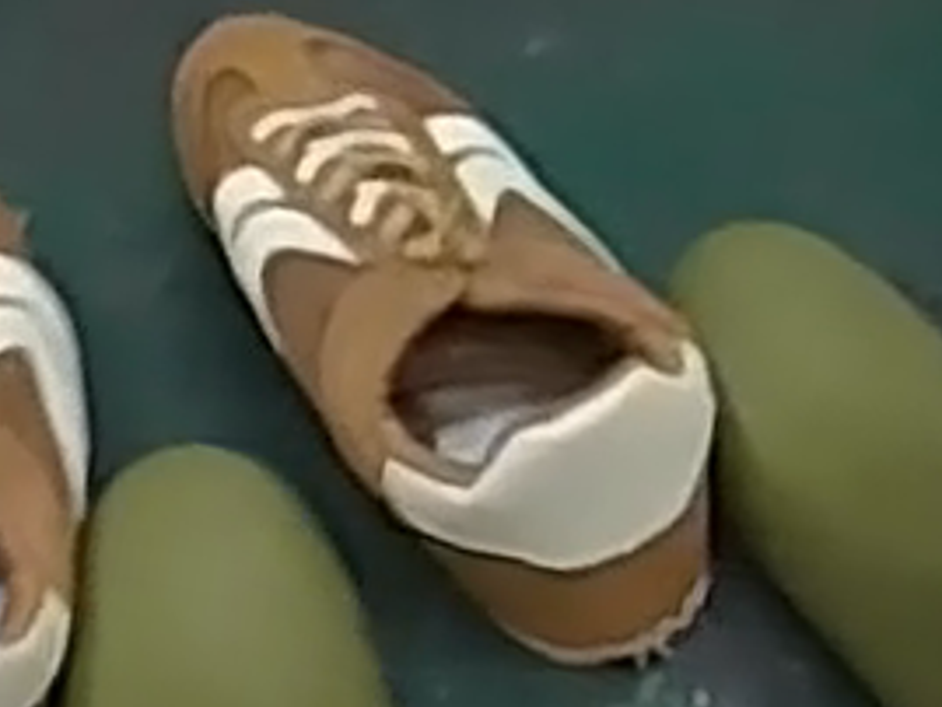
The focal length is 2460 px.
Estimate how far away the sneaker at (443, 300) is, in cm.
69.4
